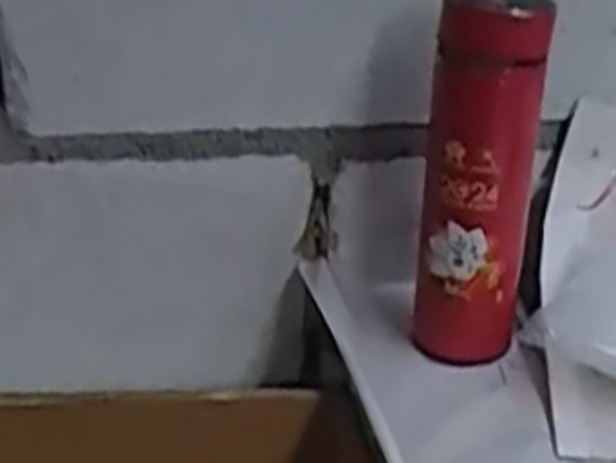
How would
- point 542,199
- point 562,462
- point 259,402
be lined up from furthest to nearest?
1. point 542,199
2. point 259,402
3. point 562,462

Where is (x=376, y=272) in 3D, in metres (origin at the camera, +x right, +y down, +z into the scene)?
(0.050, 0.029, 0.836)

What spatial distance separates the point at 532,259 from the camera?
804mm

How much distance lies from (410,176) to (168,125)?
18.1 cm

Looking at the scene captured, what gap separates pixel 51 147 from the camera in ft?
2.602

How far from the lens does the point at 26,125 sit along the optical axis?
78.4cm

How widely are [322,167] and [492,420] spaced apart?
232 mm

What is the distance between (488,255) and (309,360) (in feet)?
0.714

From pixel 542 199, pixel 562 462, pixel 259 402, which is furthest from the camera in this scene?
pixel 542 199

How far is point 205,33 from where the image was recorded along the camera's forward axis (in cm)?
73.5

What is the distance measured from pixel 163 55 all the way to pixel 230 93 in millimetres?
157

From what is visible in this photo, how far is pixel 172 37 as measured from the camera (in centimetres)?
69.8

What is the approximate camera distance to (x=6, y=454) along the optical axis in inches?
28.50

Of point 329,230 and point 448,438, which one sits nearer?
point 448,438

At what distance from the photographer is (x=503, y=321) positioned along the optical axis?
0.759 metres

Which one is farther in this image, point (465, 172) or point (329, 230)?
point (329, 230)

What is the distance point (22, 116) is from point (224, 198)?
0.476ft

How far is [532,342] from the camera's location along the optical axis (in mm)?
728

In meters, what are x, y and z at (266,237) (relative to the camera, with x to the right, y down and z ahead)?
(-0.030, 0.005, 0.844)

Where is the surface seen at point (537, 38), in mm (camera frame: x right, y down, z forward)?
(138, -116, 696)

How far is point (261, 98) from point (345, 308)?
0.186 metres

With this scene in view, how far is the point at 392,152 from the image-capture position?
848 mm
